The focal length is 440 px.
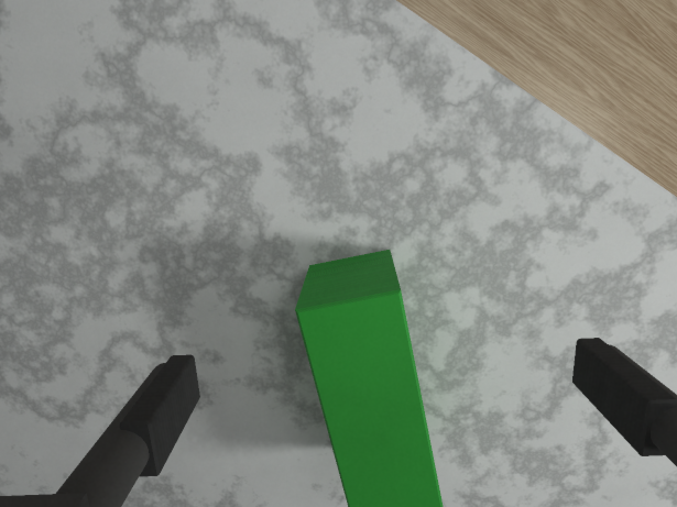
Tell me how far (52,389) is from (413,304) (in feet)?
0.817

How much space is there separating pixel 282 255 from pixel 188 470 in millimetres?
176

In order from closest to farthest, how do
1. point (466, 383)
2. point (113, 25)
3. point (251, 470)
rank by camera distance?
1. point (113, 25)
2. point (466, 383)
3. point (251, 470)

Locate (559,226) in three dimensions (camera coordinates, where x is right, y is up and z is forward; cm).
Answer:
(12.9, 1.6, 25.2)

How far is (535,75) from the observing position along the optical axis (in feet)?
2.614

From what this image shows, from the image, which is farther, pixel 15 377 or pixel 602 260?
pixel 15 377

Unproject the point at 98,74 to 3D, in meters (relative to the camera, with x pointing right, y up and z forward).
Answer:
(-0.131, 0.098, 0.238)

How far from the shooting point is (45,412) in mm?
303

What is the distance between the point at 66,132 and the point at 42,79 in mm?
29

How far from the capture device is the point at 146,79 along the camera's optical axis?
0.238m

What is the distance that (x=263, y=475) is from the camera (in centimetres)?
31.2

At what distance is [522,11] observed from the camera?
768mm

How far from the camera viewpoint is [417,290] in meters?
0.267

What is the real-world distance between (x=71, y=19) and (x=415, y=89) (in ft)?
0.611

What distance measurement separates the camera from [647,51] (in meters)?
0.778

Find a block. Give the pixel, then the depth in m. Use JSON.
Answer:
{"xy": [369, 385], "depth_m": 0.210}

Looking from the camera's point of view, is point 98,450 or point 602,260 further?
point 602,260

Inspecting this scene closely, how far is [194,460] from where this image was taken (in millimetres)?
310
